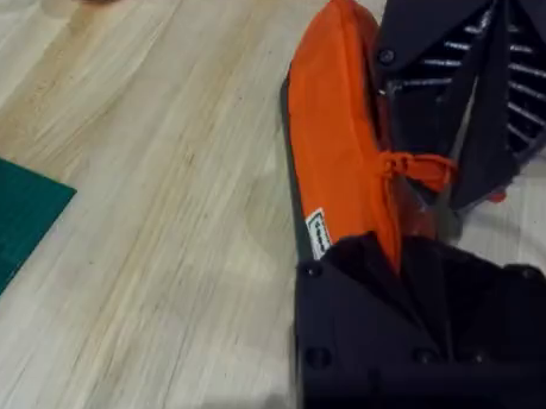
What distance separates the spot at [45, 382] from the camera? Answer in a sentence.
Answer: That's 10.4 in.
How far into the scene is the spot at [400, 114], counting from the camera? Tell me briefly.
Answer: About 7.0 in from the camera.
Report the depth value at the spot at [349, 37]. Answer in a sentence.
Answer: The spot at [349, 37] sits about 8.4 in away.
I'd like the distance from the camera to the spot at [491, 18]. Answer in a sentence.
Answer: I'd say 6.5 in.
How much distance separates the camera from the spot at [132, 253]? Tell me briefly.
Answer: Maybe 11.7 in.
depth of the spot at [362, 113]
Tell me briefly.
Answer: Depth: 7.7 in.
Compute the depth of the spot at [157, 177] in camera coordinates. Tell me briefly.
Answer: Roughly 12.8 in from the viewpoint.
